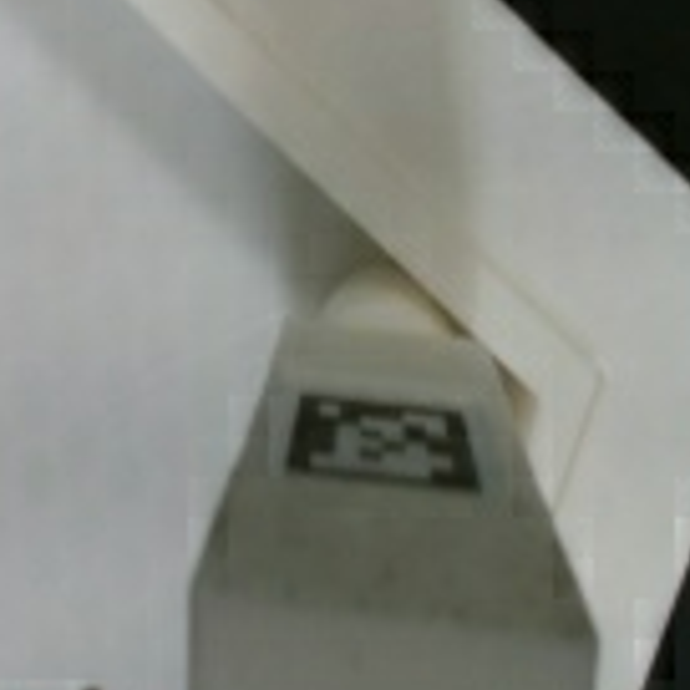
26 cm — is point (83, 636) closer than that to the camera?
Yep

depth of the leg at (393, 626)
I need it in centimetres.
6.0 cm

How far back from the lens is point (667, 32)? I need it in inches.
5.7 in

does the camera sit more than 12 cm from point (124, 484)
Yep

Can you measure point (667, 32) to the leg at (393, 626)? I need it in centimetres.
10.9 cm

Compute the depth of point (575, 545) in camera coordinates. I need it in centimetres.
12.7 cm

